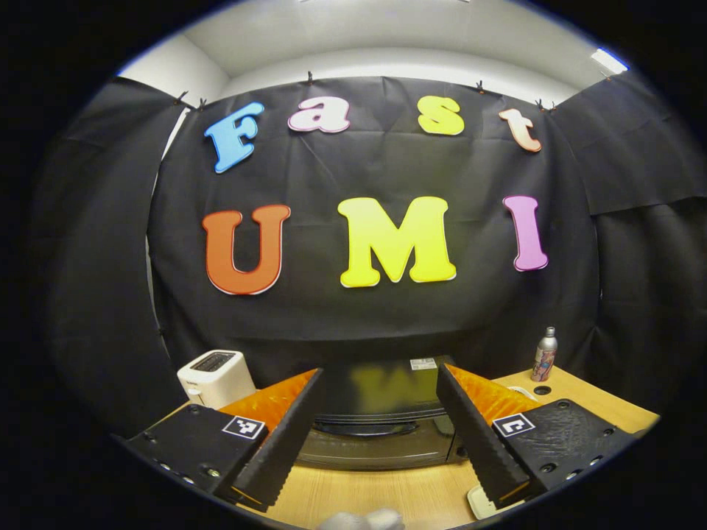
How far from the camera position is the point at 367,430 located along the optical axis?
20.1 cm

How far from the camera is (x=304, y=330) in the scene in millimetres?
599

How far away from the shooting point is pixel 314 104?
2.210 feet

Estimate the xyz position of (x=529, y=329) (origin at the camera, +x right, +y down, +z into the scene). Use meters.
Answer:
(0.565, 0.240, 0.582)

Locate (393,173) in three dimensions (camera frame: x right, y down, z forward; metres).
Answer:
(0.114, -0.315, 0.653)

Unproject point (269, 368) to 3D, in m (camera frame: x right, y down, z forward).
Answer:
(-0.255, 0.336, 0.595)

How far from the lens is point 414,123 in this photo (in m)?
0.66

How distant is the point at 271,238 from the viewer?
2.072ft

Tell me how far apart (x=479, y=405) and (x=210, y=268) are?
73.9 cm

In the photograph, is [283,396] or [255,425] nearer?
[255,425]

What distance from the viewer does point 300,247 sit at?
0.63 meters

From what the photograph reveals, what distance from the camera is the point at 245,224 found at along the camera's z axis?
64.1 centimetres

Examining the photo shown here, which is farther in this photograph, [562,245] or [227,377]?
[562,245]

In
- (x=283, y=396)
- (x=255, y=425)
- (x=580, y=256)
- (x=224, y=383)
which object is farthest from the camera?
(x=580, y=256)

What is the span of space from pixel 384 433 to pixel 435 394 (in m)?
0.10

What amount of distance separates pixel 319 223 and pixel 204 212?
1.328ft

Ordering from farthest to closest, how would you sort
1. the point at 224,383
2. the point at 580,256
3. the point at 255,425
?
the point at 580,256 > the point at 224,383 > the point at 255,425

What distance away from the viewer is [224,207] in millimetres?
647

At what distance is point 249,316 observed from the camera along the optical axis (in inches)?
23.94

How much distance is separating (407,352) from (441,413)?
15.13 inches

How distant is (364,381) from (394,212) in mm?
505

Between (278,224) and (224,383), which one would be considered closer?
(224,383)

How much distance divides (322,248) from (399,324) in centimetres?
30.8
